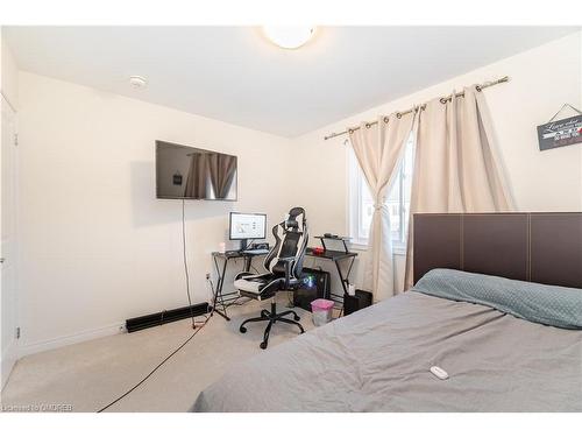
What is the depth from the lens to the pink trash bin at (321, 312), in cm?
254.9
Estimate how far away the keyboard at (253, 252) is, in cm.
299.4
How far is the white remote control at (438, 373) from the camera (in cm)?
90.4
